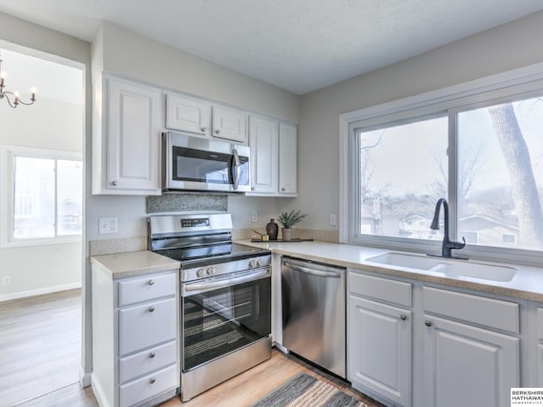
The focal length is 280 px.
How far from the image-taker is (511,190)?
181 centimetres

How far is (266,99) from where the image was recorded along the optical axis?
278 cm

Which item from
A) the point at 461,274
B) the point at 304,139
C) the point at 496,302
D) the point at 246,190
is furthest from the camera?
the point at 304,139

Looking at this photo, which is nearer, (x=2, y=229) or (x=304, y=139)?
(x=304, y=139)

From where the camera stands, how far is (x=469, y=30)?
1.85 meters

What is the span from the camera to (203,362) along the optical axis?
6.31ft

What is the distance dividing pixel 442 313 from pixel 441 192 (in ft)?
3.41

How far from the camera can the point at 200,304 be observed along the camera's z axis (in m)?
1.91

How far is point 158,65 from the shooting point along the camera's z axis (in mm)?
2083

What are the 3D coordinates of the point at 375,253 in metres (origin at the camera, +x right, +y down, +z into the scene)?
(0.83, 0.39, 2.20)

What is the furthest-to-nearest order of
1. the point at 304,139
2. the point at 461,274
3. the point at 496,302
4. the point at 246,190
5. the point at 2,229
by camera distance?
1. the point at 2,229
2. the point at 304,139
3. the point at 246,190
4. the point at 461,274
5. the point at 496,302

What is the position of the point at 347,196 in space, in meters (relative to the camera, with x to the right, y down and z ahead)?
(0.74, -0.06, 2.68)

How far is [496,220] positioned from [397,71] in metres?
1.38

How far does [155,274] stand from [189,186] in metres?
0.72

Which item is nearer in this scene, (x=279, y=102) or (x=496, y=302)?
(x=496, y=302)

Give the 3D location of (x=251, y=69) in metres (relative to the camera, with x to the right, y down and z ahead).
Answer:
(-0.18, -1.20, 2.51)

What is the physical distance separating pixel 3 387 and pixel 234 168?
2.26 metres

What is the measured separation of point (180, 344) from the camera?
1.83 metres

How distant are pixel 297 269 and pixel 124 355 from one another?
1232 mm

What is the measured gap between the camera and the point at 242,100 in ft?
8.47

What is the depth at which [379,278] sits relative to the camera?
5.66 ft

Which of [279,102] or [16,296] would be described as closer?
[279,102]

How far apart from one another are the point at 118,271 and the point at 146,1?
1581mm
